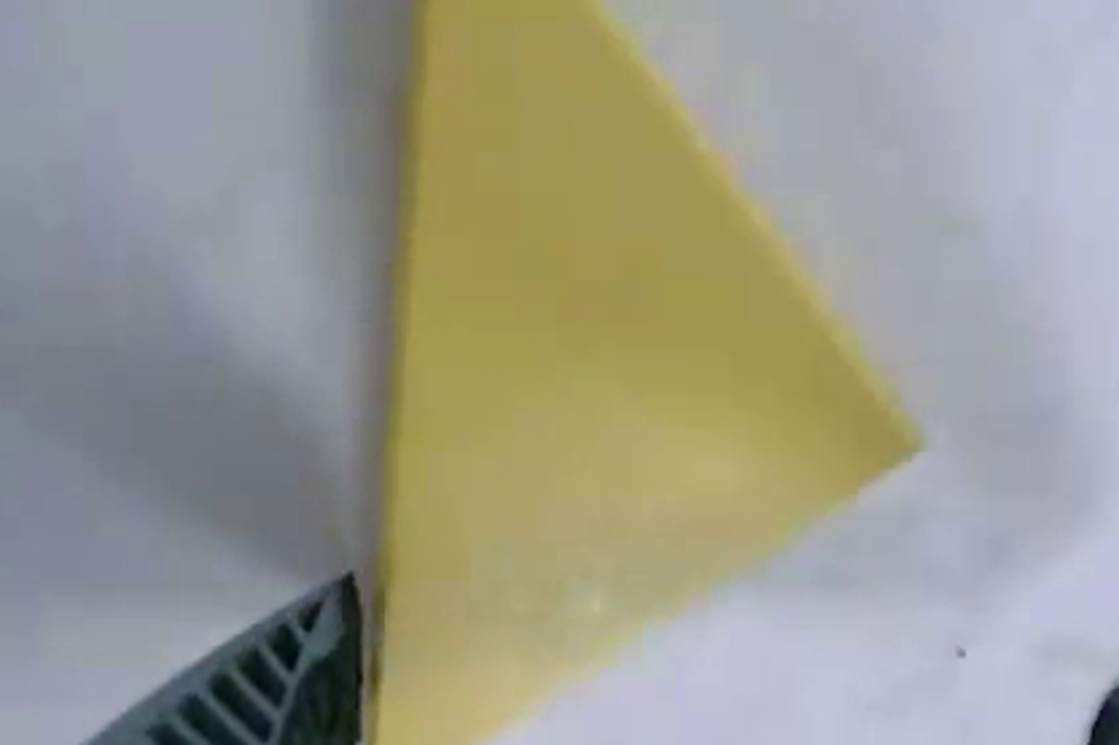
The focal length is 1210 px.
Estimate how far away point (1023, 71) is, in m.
0.107
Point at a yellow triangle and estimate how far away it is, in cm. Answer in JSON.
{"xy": [633, 396], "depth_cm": 11.8}
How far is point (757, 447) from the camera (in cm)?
12.3
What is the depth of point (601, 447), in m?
0.121
